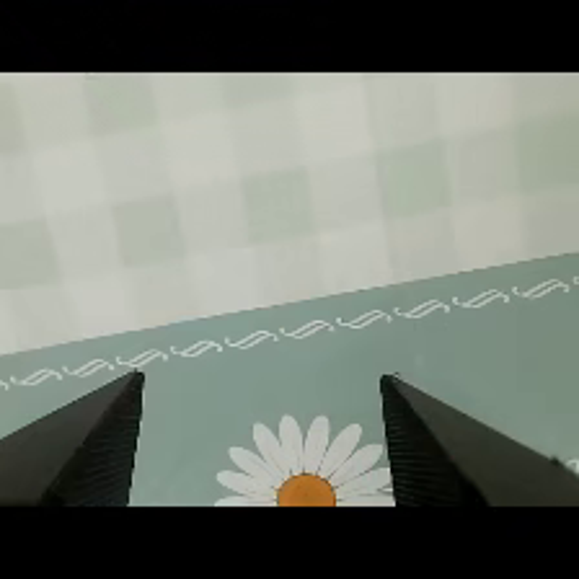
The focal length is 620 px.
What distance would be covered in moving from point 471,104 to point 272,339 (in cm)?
17.7

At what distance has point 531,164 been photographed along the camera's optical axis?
13.83 inches

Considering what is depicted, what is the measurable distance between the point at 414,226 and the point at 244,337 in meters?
0.122

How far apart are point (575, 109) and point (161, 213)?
240mm

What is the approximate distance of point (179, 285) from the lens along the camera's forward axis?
376 millimetres

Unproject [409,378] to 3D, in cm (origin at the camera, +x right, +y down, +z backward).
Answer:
(8.6, 4.9, -38.3)

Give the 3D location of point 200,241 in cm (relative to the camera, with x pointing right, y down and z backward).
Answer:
(-4.1, -3.4, -37.0)

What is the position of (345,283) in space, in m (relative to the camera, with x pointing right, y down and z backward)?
(0.045, -0.010, -0.372)

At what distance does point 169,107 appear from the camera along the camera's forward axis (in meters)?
0.354

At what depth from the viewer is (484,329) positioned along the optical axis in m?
0.375

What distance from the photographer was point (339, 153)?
1.165 feet

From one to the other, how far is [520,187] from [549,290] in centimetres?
6.4

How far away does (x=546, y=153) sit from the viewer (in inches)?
13.77

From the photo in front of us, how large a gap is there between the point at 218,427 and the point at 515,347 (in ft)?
0.623

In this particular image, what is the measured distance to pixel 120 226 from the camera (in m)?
0.370

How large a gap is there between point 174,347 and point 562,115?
261 millimetres

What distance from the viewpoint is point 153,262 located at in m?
0.374

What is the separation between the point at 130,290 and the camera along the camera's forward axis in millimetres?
379
